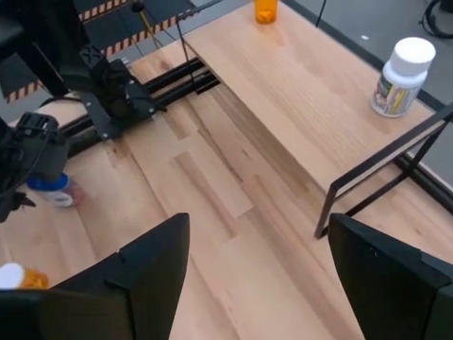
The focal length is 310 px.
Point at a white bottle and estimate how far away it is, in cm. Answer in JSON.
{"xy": [407, 66], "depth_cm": 35.1}
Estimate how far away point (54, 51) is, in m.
0.487
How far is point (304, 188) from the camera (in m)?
0.544
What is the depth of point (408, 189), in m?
0.524
